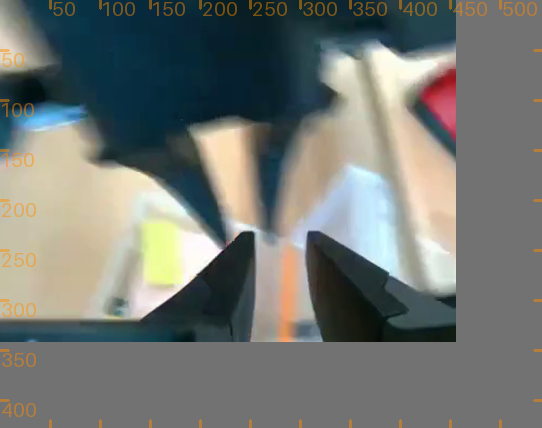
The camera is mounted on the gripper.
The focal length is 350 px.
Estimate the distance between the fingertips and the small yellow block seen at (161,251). approx. 7 inches
